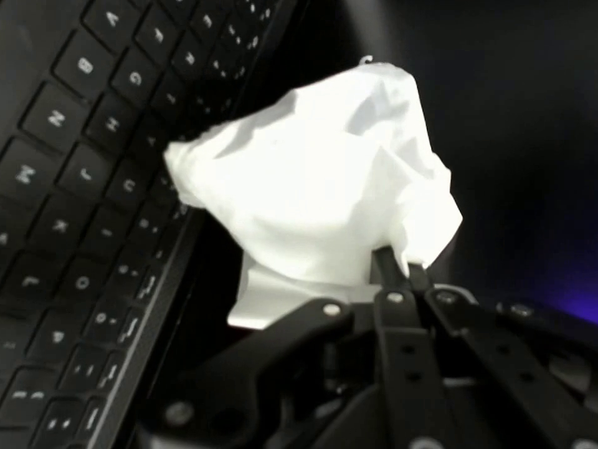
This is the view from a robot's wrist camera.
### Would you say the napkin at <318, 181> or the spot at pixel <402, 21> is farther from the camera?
The spot at pixel <402, 21>.

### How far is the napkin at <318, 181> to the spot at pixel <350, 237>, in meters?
0.023 m.

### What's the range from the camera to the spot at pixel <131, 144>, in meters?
0.164 m.

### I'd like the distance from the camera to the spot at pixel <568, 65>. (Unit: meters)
0.240 m.

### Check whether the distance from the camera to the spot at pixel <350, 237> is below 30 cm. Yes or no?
Yes.

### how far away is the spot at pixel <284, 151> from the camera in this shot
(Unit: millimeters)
163 mm.

